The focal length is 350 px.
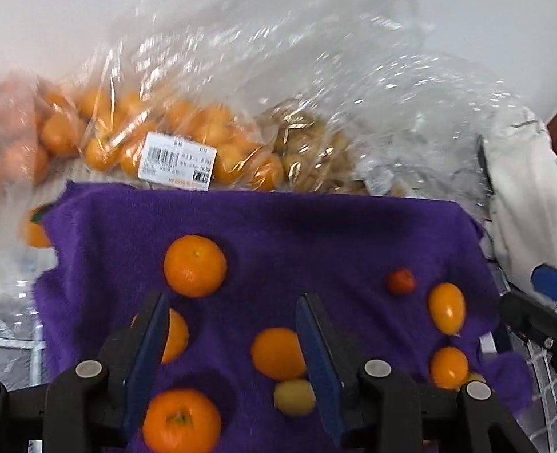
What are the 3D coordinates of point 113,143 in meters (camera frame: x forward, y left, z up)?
(0.247, 0.127, 0.064)

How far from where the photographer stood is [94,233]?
199 mm

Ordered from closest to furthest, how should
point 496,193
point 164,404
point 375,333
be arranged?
1. point 164,404
2. point 375,333
3. point 496,193

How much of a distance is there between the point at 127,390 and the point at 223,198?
0.180 m

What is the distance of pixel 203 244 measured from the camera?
217 mm

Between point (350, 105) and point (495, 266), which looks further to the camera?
point (495, 266)

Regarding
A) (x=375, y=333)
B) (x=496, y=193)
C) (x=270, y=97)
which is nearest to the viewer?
(x=375, y=333)

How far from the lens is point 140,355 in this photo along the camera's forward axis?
0.079 metres

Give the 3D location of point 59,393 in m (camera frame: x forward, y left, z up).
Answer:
(0.060, 0.046, -0.037)

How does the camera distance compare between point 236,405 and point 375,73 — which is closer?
point 236,405

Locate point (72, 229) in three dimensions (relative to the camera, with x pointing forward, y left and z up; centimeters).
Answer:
(19.2, 12.7, -0.3)

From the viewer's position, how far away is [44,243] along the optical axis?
20.8 cm

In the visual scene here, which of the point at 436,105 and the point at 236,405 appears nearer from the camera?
the point at 236,405

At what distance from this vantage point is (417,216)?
0.301m

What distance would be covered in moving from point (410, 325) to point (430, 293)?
0.139 feet

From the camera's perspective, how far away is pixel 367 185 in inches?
11.83

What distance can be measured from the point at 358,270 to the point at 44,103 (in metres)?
0.298

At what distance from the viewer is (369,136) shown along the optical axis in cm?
31.1

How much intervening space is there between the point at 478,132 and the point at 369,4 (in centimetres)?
21.8

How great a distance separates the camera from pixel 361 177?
29.8 cm

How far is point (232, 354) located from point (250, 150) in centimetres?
15.9

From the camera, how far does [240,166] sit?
0.891ft

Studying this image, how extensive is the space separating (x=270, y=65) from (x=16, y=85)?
0.717 ft
